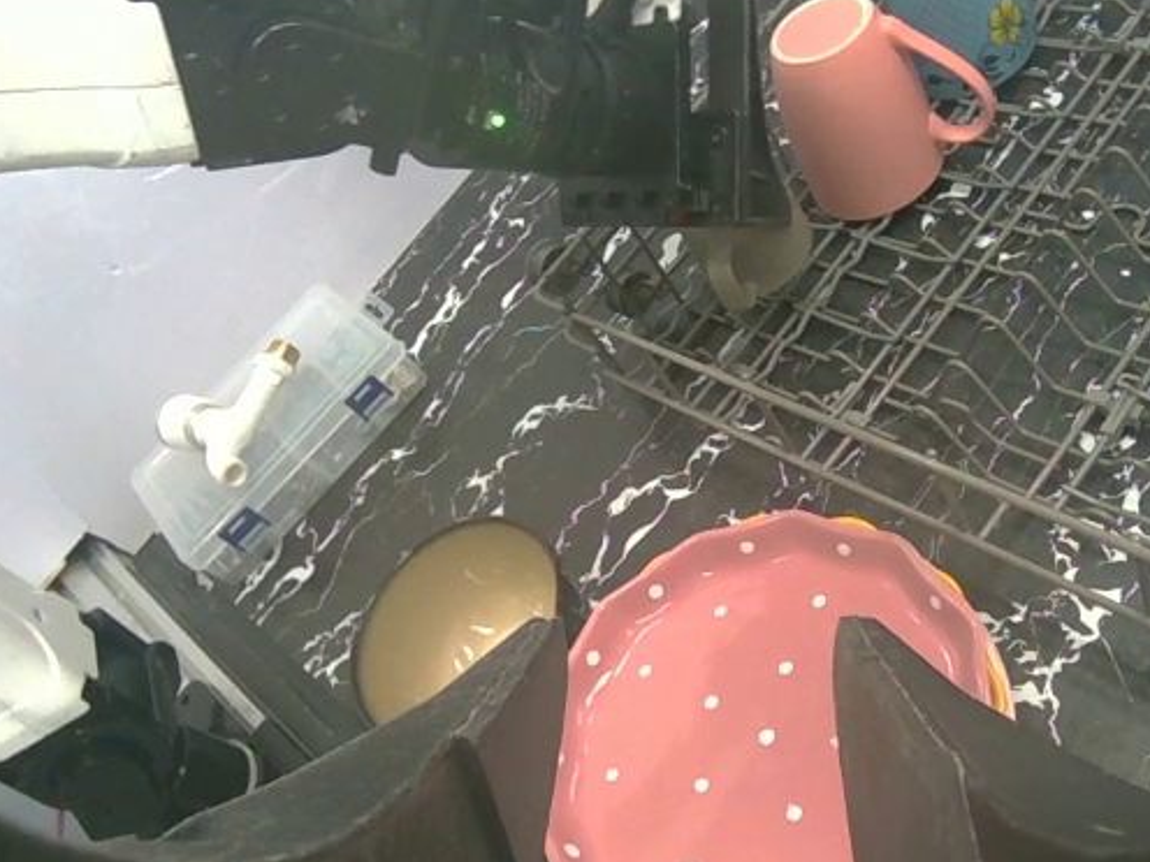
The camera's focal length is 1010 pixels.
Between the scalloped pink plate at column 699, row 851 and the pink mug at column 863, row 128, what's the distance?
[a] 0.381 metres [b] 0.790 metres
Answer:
[a]
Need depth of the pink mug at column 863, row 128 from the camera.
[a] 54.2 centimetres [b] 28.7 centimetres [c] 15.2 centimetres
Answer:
[a]
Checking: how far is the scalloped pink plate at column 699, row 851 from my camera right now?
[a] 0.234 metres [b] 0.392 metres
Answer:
[b]
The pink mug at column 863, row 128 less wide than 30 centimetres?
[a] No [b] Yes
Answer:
[b]
